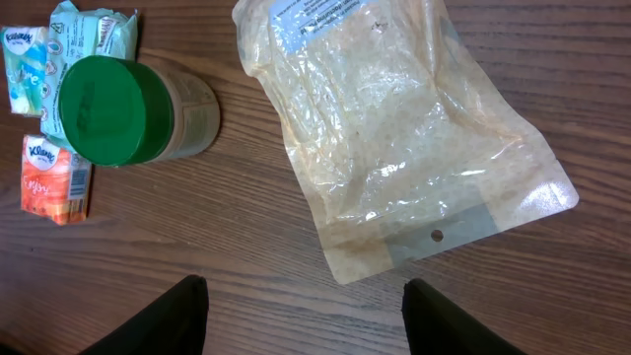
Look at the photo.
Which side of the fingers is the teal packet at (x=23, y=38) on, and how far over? left 9.5 inches
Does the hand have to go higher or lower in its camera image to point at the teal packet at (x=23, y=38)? up
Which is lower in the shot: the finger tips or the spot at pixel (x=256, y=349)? the spot at pixel (x=256, y=349)
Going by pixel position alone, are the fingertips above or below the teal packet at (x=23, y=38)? below
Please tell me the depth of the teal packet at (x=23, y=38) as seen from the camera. 10.4 inches
